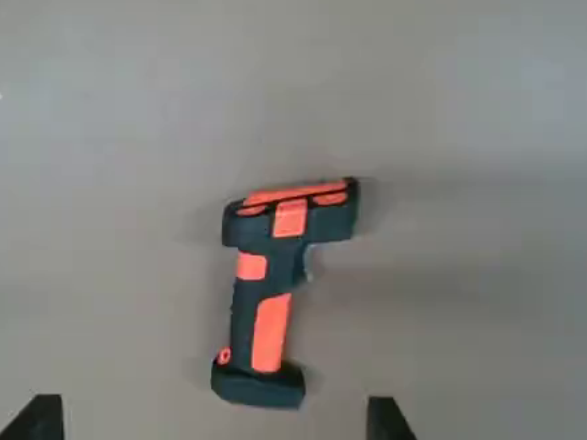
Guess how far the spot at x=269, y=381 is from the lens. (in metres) 0.413 m
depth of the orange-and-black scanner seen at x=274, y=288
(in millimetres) 390 mm
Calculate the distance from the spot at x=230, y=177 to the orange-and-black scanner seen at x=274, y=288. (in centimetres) 9.4 cm
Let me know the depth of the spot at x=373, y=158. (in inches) 16.2 in
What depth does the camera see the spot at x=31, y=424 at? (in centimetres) 11.4 cm
